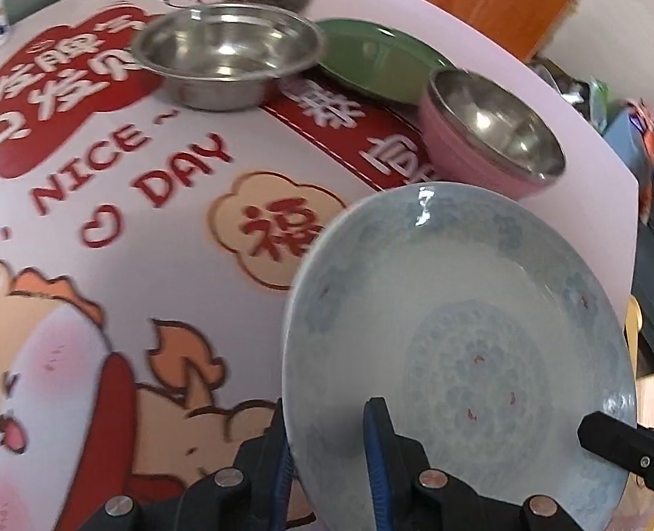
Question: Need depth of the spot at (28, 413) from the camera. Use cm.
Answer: About 12.8 cm.

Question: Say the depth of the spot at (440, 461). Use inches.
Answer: About 4.8 in.

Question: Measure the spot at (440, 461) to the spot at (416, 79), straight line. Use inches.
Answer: About 13.9 in.

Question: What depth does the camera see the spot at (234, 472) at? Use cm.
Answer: About 7.3 cm.

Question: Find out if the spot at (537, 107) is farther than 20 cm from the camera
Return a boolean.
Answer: True

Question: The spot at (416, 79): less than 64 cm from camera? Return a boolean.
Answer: True

